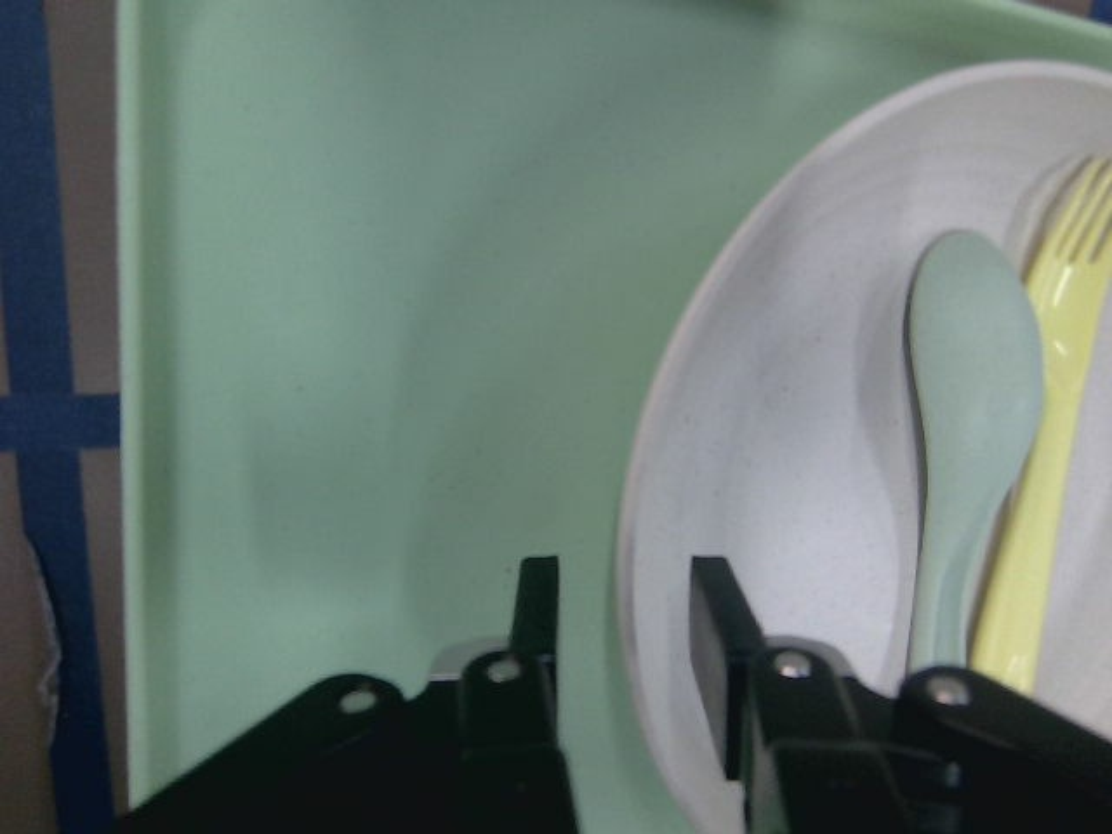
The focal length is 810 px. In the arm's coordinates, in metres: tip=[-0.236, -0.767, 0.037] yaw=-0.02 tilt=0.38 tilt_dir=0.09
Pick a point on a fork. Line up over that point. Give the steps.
Fork: at (1071, 268)
Spot straight below the gripper: (580, 567)
Gap right in the picture ≈ 0.124 m
Gap up in the picture ≈ 0.065 m
Picture right, in the arm's axes = (cos(yaw), sin(yaw)) = (cos(-0.02), sin(-0.02)) = (1.000, -0.020)
Picture up, in the arm's axes = (-sin(yaw), cos(yaw)) = (0.020, 1.000)
Move = gap right × picture right + gap up × picture up = 0.124 × (1.000, -0.020) + 0.065 × (0.020, 1.000) = (0.125, 0.063) m
Goal = tip + move = (-0.236, -0.767) + (0.125, 0.063) = (-0.111, -0.704) m
Length of the move = √(0.125² + 0.063²) = 0.140 m
Already lined up (within 0.02 m)? 0.140 ≥ 0.02, so no
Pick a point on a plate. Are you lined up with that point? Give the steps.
Plate: at (774, 464)
Spot straight below the gripper: (580, 567)
Gap right in the picture ≈ 0.047 m
Gap up in the picture ≈ 0.021 m
Picture right, in the arm's axes = (cos(yaw), sin(yaw)) = (cos(-0.02), sin(-0.02)) = (1.000, -0.020)
Picture up, in the arm's axes = (-sin(yaw), cos(yaw)) = (0.020, 1.000)
Move = gap right × picture right + gap up × picture up = 0.047 × (1.000, -0.020) + 0.021 × (0.020, 1.000) = (0.047, 0.020) m
Goal = tip + move = (-0.236, -0.767) + (0.047, 0.020) = (-0.189, -0.747) m
Length of the move = √(0.047² + 0.020²) = 0.051 m
Lined up (within 0.02 m)? 0.051 ≥ 0.02, so no
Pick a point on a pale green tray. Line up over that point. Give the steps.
Pale green tray: at (423, 230)
Spot straight below the gripper: (580, 567)
Gap right in the picture ≈ -0.032 m
Gap up in the picture ≈ 0.074 m
Picture right, in the arm's axes = (cos(yaw), sin(yaw)) = (cos(-0.02), sin(-0.02)) = (1.000, -0.020)
Picture up, in the arm's axes = (-sin(yaw), cos(yaw)) = (0.020, 1.000)
Move = gap right × picture right + gap up × picture up = -0.032 × (1.000, -0.020) + 0.074 × (0.020, 1.000) = (-0.031, 0.075) m
Goal = tip + move = (-0.236, -0.767) + (-0.031, 0.075) = (-0.267, -0.692) m
Length of the move = √((-0.031)² + 0.075²) = 0.081 m
Already lined up (within 0.02 m)? 0.081 ≥ 0.02, so no
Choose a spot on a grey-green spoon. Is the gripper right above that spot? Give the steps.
Grey-green spoon: at (970, 317)
Spot straight below the gripper: (580, 567)
Gap right in the picture ≈ 0.089 m
Gap up in the picture ≈ 0.055 m
Picture right, in the arm's axes = (cos(yaw), sin(yaw)) = (cos(-0.02), sin(-0.02)) = (1.000, -0.020)
Picture up, in the arm's axes = (-sin(yaw), cos(yaw)) = (0.020, 1.000)
Move = gap right × picture right + gap up × picture up = 0.089 × (1.000, -0.020) + 0.055 × (0.020, 1.000) = (0.090, 0.053) m
Goal = tip + move = (-0.236, -0.767) + (0.090, 0.053) = (-0.146, -0.714) m
Length of the move = √(0.090² + 0.053²) = 0.104 m
Lined up (within 0.02 m)? 0.104 ≥ 0.02, so no
